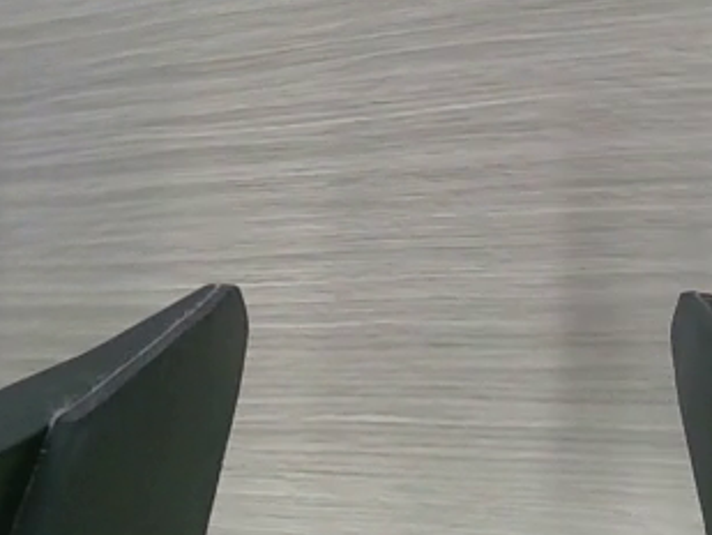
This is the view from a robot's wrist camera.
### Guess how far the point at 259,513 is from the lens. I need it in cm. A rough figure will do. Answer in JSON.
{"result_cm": 36}

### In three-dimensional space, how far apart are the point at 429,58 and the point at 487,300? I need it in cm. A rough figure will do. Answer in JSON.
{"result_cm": 10}

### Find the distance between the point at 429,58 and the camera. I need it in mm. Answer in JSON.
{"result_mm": 354}

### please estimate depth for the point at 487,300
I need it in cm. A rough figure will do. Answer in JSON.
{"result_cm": 33}

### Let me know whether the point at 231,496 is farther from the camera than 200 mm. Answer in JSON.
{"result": true}

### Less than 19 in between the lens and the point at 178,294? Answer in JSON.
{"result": true}

